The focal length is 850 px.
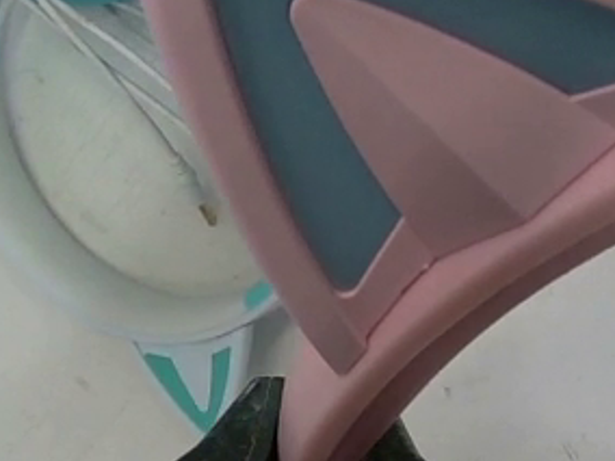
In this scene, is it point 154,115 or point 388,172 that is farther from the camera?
point 154,115

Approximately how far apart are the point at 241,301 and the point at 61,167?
0.106 meters

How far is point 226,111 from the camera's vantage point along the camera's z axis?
7.6cm

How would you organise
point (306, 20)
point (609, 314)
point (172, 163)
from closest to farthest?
point (306, 20), point (609, 314), point (172, 163)

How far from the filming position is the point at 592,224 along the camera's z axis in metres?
0.077

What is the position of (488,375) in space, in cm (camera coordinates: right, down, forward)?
(6.0, 4.9, 27.9)

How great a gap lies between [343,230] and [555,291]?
0.655ft

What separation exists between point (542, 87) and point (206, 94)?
0.095 feet

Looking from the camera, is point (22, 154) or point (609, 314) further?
point (22, 154)

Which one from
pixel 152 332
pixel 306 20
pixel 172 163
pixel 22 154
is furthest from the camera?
pixel 22 154

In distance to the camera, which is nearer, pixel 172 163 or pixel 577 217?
pixel 577 217

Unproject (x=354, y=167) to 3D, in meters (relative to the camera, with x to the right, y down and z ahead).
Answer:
(0.004, -0.006, 0.081)

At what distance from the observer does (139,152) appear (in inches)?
12.75

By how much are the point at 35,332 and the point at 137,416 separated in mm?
56

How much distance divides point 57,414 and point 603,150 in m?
0.312

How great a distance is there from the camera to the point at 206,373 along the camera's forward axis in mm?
290

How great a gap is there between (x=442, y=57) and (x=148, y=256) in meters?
0.263

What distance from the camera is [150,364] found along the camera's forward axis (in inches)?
11.77

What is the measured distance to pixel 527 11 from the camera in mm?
70

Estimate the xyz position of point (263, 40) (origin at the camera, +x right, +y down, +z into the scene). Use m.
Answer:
(-0.004, -0.016, 0.073)

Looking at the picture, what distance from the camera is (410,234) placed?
0.279ft

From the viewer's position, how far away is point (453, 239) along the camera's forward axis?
0.084 meters

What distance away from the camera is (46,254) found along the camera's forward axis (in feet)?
1.046
